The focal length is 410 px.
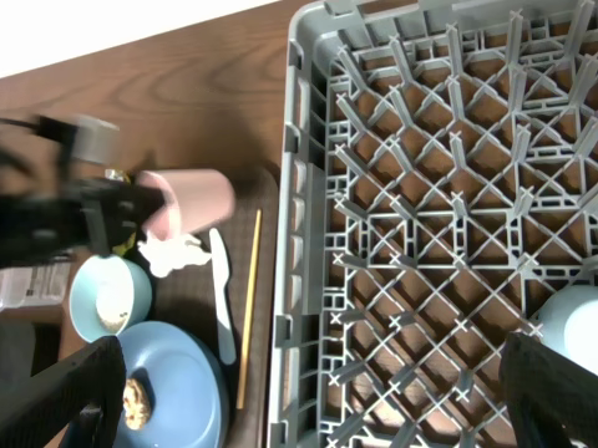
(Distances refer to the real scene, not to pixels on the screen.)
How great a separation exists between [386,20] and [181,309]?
1.413ft

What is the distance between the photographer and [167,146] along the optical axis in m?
0.610

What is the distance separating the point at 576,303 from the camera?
0.931 ft

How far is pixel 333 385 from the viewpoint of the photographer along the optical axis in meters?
0.437

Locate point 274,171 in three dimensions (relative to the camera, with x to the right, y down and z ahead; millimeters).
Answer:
(-30, -68, 522)

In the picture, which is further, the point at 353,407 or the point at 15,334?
the point at 15,334

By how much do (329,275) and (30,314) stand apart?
0.527 meters

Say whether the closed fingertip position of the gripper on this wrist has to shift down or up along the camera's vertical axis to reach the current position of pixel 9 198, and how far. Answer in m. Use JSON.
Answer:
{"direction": "up", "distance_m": 0.056}

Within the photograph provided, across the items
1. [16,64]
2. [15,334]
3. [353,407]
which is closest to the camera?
[353,407]

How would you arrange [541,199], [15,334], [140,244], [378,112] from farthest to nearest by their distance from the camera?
[15,334] > [140,244] > [378,112] > [541,199]

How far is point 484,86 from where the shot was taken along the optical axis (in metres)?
0.409

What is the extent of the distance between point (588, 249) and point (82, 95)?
0.776 m

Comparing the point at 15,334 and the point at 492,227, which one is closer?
the point at 492,227

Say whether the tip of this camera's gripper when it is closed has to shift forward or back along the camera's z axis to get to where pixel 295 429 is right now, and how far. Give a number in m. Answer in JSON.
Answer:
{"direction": "forward", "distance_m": 0.294}

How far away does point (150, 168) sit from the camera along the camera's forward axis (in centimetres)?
61.7

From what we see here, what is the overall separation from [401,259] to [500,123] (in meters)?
0.169

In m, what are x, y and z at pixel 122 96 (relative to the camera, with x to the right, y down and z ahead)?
(-0.289, -0.210, 0.672)

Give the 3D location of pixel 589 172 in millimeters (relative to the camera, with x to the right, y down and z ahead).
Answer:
(269, -48, 360)

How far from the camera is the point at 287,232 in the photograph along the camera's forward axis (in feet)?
1.281

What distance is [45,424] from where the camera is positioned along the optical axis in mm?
66

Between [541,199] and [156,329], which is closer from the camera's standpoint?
[541,199]

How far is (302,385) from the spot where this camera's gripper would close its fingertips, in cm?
33.8

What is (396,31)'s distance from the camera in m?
0.440

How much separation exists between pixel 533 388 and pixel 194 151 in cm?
56.3

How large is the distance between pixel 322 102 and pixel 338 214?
0.134 m

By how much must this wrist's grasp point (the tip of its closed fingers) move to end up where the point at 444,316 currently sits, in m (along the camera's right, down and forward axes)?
(0.143, 0.059, 0.307)

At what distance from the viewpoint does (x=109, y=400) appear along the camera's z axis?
0.274 feet
